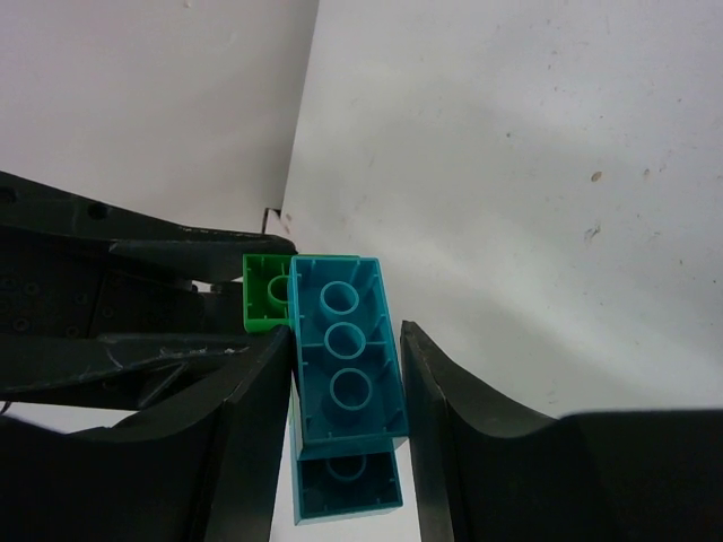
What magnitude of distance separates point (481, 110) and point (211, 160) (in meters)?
0.538

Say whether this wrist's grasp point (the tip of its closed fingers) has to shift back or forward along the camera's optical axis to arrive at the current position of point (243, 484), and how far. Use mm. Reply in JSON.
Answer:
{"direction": "back", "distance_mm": 71}

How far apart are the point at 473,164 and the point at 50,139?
613 millimetres

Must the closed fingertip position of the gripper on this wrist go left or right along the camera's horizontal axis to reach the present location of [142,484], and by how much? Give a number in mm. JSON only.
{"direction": "left", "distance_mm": 20}

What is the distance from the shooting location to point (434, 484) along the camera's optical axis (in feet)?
0.219

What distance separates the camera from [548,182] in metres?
0.238

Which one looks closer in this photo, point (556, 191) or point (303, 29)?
point (556, 191)

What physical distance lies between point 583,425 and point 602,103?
22.3 centimetres

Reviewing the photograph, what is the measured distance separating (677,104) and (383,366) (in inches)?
6.36

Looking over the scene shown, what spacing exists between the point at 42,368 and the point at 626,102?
26.5 cm

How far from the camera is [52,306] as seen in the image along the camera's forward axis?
7.41 inches

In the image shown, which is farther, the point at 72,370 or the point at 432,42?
the point at 432,42

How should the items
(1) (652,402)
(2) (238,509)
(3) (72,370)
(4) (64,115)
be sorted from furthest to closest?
(4) (64,115) → (1) (652,402) → (3) (72,370) → (2) (238,509)

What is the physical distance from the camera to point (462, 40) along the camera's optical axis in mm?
311

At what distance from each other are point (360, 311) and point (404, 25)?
33.0cm

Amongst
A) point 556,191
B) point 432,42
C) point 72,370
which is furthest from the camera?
point 432,42

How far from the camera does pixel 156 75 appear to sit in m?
0.631

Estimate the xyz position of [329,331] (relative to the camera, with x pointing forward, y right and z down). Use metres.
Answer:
(0.139, -0.011, 0.018)

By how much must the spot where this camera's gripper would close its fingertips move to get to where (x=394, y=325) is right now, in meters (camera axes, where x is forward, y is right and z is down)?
(0.227, 0.031, 0.024)

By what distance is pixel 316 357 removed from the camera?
5.46 inches

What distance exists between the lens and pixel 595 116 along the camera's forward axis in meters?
0.214

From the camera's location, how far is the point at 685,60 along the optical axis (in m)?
0.179

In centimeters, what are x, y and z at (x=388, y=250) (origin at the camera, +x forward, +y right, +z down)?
(39.4, 2.1, -2.1)

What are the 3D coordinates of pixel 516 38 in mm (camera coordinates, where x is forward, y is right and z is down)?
(265, 92, -141)

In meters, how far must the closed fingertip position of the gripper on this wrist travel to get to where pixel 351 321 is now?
0.004

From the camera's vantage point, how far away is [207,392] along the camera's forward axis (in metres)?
0.088
